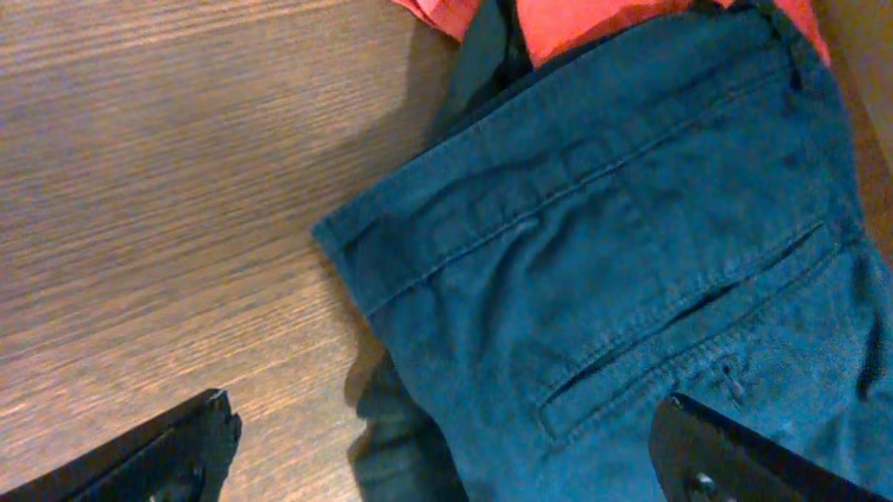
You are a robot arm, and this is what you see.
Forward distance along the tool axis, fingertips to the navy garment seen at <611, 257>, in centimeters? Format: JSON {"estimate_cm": 6.7}
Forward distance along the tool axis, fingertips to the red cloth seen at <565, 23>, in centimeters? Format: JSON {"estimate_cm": 12.0}
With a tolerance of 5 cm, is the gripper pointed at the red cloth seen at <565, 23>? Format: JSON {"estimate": false}
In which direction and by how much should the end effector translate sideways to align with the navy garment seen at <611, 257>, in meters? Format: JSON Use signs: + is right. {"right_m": 0.057}
